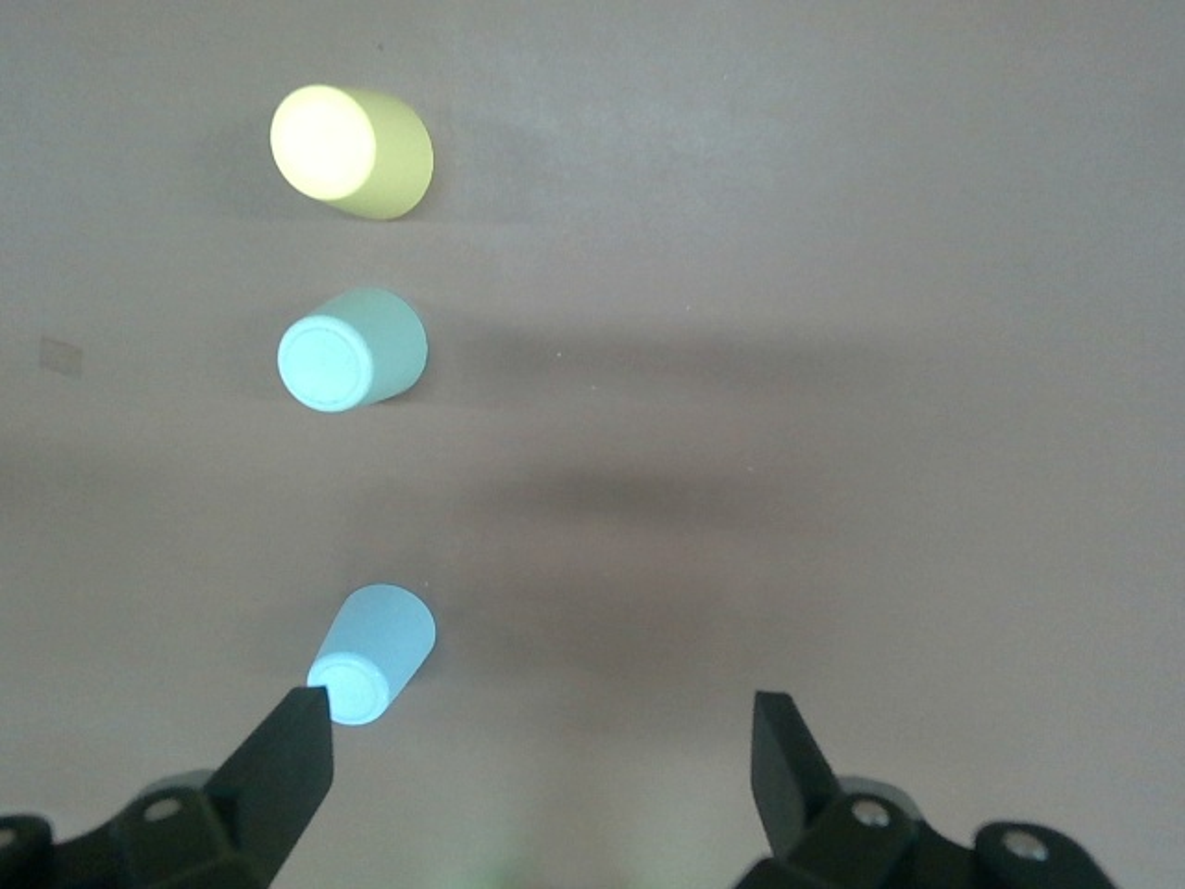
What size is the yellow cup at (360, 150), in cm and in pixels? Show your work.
Actual size ≈ 9.6 cm
Edge pixels: (272, 121), (430, 174)
Size in the image = √((430 - 272)² + (174 - 121)²) = 167 px
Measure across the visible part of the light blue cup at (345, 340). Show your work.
Actual size ≈ 6.5 cm
Edge pixels: (326, 301), (376, 401)
Size in the image = √((376 - 326)² + (401 - 301)²) = 112 px
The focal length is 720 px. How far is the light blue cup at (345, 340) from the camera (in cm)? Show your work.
Distance from the camera = focal length · actual size / size in the image = 720 · 6.5 / 112 = 41.8 cm
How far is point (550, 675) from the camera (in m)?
0.561
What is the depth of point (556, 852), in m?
0.615
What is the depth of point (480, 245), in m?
0.466
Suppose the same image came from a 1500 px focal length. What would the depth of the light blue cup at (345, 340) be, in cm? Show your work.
Distance from the camera = focal length · actual size / size in the image = 1500 · 6.5 / 112 = 87.1 cm
